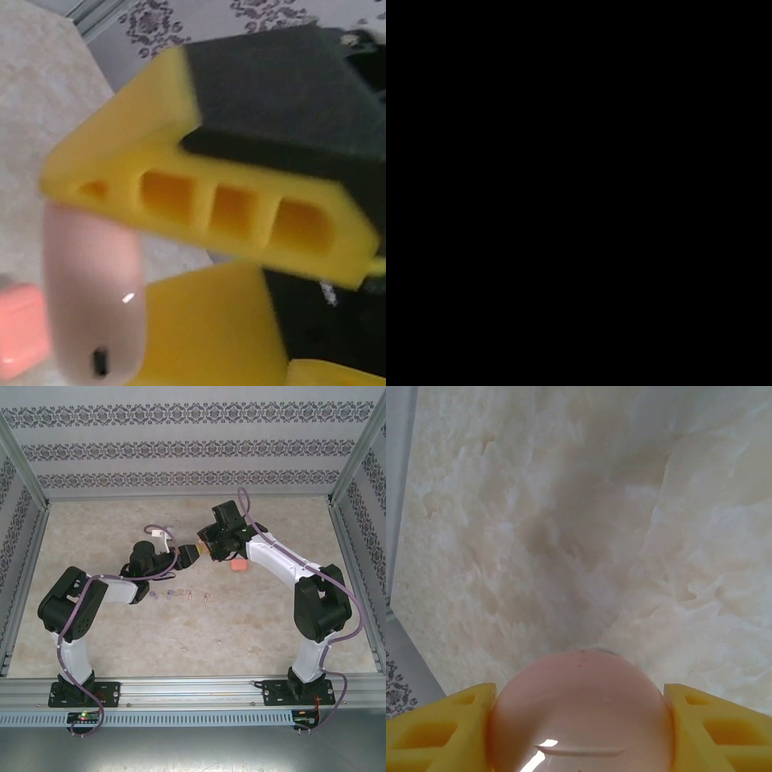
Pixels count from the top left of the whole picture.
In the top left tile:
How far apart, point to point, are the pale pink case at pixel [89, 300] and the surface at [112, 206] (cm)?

1.8

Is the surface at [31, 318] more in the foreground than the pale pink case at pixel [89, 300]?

No

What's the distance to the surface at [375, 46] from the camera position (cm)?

12.8

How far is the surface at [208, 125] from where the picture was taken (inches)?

3.4

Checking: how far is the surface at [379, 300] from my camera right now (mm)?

137

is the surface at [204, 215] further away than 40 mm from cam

Yes

